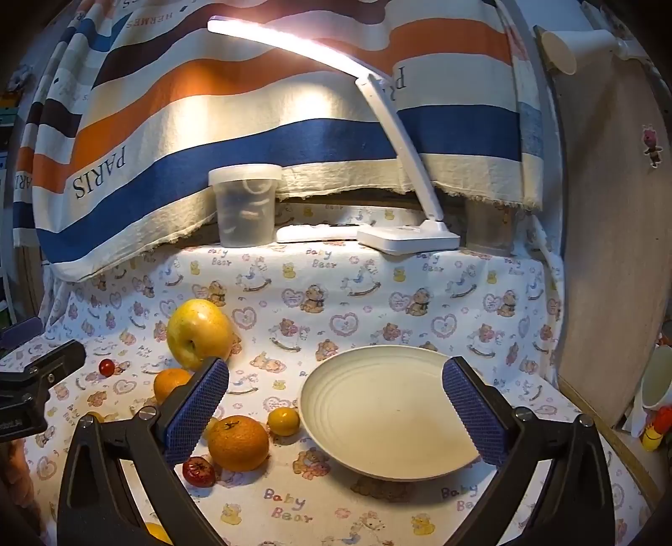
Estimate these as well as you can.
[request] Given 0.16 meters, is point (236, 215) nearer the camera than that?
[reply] no
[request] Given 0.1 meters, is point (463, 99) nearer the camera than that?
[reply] no
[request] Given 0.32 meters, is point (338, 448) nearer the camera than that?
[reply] yes
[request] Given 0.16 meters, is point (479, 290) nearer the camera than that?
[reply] no
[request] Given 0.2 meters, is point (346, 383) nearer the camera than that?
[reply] no
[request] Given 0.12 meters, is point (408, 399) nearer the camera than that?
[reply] no
